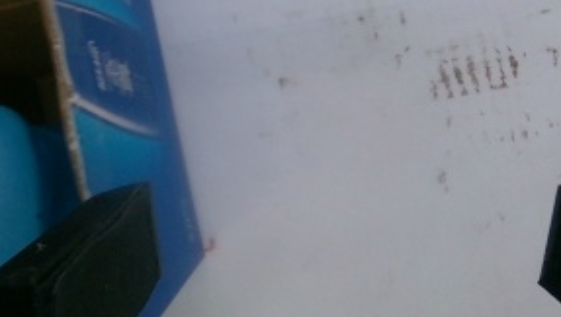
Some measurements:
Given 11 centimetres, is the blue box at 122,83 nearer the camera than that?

No.

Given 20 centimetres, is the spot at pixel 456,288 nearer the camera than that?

No.

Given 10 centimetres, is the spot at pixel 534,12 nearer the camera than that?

No.

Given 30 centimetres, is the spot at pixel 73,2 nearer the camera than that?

Yes.

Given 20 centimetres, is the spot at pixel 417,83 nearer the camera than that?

No.

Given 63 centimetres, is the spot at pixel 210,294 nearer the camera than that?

Yes.

